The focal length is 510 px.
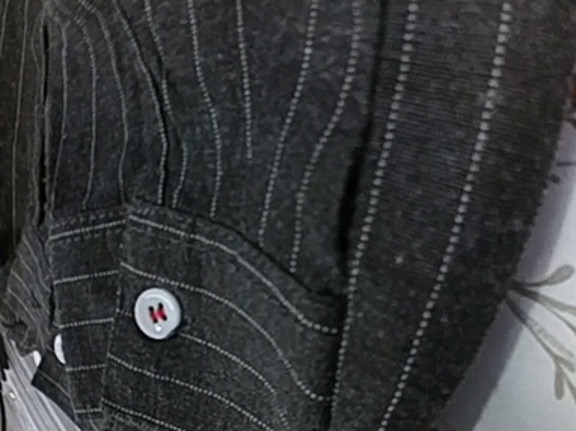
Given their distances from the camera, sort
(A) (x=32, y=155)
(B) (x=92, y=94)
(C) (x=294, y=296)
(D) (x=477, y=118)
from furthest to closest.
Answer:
(A) (x=32, y=155), (B) (x=92, y=94), (C) (x=294, y=296), (D) (x=477, y=118)

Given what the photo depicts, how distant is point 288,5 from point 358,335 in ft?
0.17

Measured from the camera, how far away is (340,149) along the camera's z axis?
7.1cm

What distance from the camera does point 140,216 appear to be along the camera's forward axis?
0.349 feet

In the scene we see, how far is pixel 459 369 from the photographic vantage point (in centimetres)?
6.7

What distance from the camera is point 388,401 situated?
0.224 ft

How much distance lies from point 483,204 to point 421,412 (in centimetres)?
3.1

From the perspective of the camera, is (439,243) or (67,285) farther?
(67,285)

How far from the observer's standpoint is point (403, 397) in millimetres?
68

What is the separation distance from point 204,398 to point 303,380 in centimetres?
3.6

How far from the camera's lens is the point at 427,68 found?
61mm

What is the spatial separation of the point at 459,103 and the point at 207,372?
7.3 centimetres

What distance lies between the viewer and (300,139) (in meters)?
0.08

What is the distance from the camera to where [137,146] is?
0.365 feet

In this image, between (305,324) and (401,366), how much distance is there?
1.6cm

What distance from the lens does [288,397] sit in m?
0.08

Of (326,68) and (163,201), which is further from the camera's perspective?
(163,201)

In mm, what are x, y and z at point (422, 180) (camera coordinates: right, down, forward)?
(17, -5, 63)

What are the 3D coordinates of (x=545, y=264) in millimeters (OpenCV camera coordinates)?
(35, 6, 65)

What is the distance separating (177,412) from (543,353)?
0.257 ft

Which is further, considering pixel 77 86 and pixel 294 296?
pixel 77 86

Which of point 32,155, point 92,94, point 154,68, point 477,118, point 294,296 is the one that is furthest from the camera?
point 32,155

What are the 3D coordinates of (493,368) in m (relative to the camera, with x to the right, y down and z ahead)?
(0.032, 0.024, 0.073)
